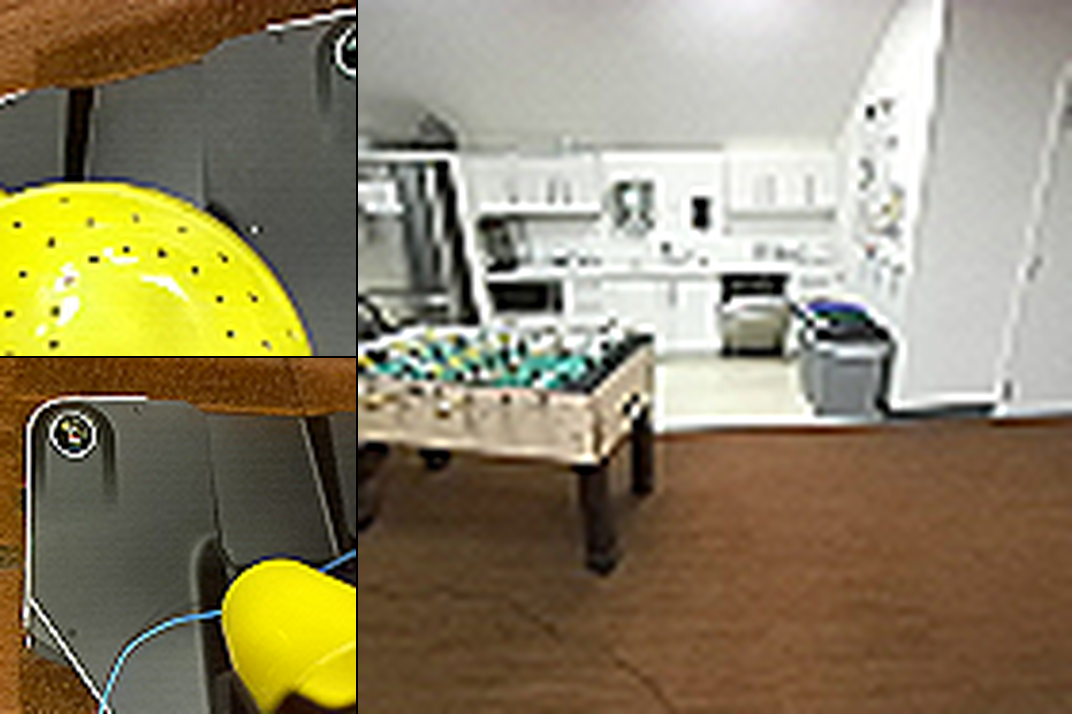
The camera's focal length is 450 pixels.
From the lens, the surface at (234,111) is about 482 mm away.
The picture puts the surface at (259,66) at a depth of 481 mm.
Checking the surface at (209,12) against the surface at (338,274), the one with less depth is the surface at (338,274).
The distance of the surface at (338,274) from the surface at (234,111) is about 203 mm.
As for the surface at (309,318) and the surface at (204,195), the farther away is the surface at (204,195).
